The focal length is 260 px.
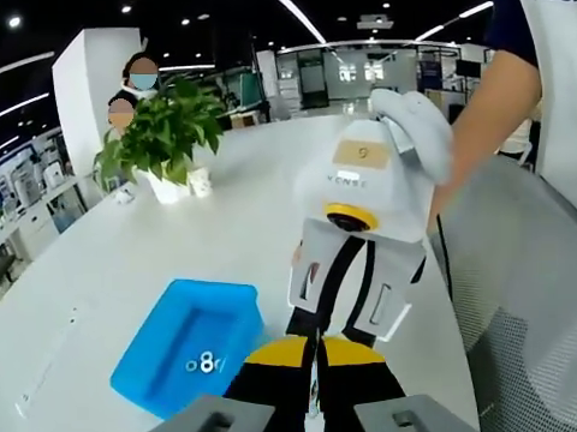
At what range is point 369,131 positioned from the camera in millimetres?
115

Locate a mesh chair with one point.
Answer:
(524,331)

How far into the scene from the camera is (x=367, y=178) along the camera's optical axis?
0.340 ft

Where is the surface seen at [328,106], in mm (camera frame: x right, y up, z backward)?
(889, 2561, -5466)

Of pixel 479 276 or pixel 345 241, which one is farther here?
pixel 479 276

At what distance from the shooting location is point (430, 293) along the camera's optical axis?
267 mm

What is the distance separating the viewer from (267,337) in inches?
10.38

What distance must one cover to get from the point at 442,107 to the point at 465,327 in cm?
524.7

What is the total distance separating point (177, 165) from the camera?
58.2cm

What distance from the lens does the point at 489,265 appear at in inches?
9.35

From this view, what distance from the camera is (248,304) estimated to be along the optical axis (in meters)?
0.25

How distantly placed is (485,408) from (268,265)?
342mm

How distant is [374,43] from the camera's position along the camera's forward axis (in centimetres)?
455.5

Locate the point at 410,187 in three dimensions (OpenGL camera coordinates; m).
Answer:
(0.057, 0.014, -0.110)

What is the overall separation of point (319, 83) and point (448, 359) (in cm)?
607.0

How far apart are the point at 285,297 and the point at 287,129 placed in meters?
1.26

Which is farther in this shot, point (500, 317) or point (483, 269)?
point (483, 269)

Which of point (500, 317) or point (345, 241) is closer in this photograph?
point (345, 241)
